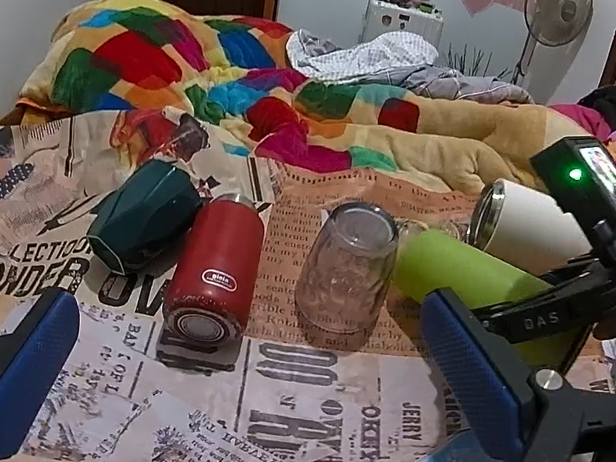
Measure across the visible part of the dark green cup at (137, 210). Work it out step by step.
Physical span ≈ 6.2 cm
Opposite edges: (118, 188), (169, 246)
Apparent span = √((169 − 118)² + (246 − 188)²) = 77 px
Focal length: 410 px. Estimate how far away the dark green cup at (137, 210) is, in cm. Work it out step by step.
Distance = focal length × physical span ÷ apparent span = 410 × 6.2 ÷ 77 = 33.0 cm
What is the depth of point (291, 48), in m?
1.050
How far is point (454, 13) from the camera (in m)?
1.881
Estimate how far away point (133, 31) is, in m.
0.782
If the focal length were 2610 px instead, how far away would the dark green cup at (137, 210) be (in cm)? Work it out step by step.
Distance = focal length × physical span ÷ apparent span = 2610 × 6.2 ÷ 77 = 210.2 cm
